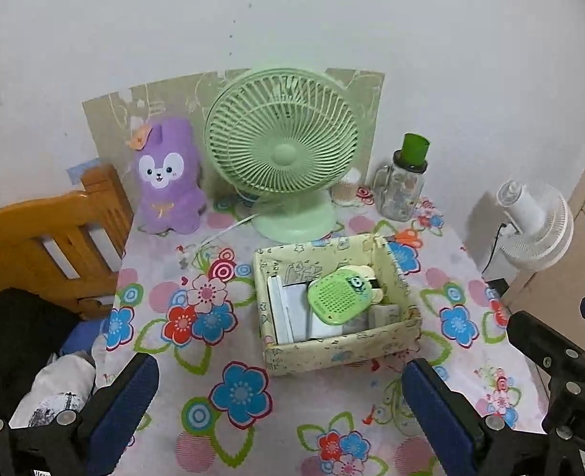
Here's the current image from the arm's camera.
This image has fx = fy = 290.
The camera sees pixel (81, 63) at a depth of 36.1 cm.
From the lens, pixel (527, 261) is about 65.3 cm away.
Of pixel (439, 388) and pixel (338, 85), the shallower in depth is pixel (439, 388).
